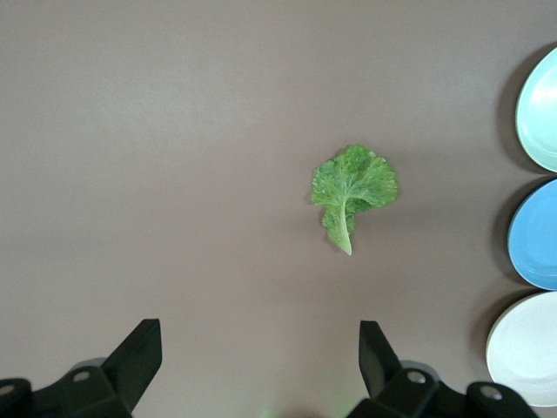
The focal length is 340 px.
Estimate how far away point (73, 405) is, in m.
0.094
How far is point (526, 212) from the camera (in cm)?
54.1
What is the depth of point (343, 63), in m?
0.501
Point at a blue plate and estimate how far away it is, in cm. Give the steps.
Pixel: (533, 232)
Edge pixels: (532, 193), (532, 284)
Size in pixels = 284 - 193 = 91 px
Actual size ≈ 15.6 cm
Distance from the camera = focal length * actual size / size in pixels = 340 * 15.6 / 91 = 58.3 cm
